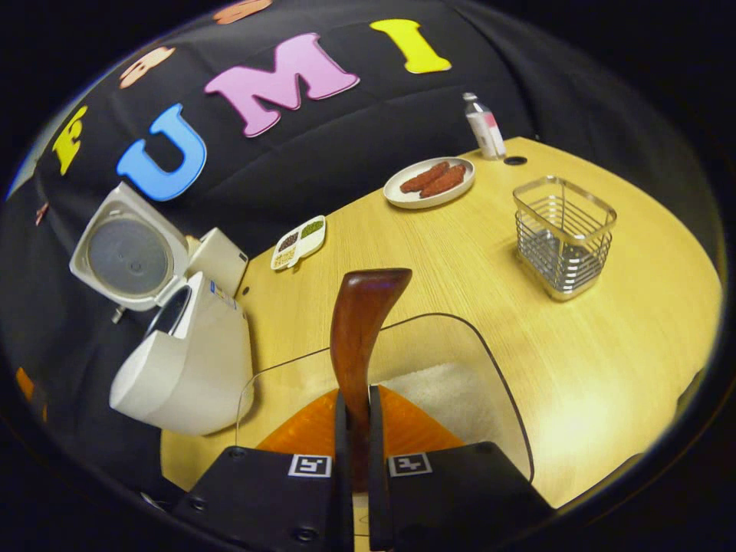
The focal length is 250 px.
Please tell me the depth of the wooden spoon near (359, 330) as seen from the camera.
98 millimetres.
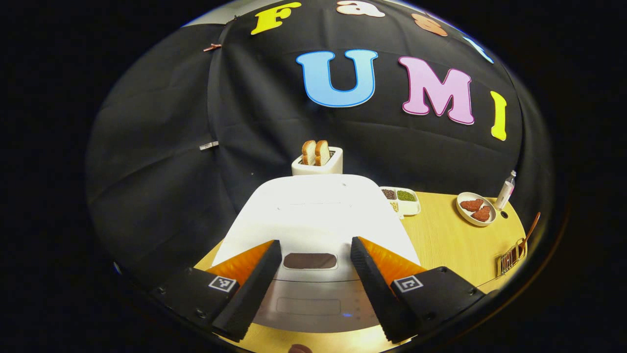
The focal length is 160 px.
Please tell me the depth of the spot at (249, 160) as seen from the camera.
750 millimetres.
